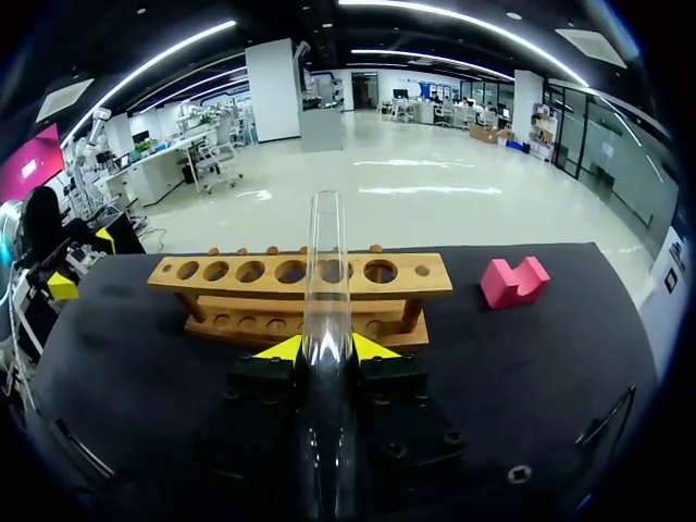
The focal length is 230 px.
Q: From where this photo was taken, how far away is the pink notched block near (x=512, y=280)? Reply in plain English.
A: It's roughly 0.18 metres from the lens.
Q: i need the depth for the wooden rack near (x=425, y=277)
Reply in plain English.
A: 0.14 metres from the camera.
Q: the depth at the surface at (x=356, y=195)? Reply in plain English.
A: The depth is 2.23 metres.
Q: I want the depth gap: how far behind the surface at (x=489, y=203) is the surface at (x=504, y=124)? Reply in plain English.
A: Approximately 2.00 metres.
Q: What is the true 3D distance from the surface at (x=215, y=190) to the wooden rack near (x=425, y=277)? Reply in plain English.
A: roughly 3.12 metres
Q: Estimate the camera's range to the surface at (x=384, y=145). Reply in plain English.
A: I'd say 3.58 metres.
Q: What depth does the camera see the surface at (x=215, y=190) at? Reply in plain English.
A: The surface at (x=215, y=190) sits about 2.67 metres away.
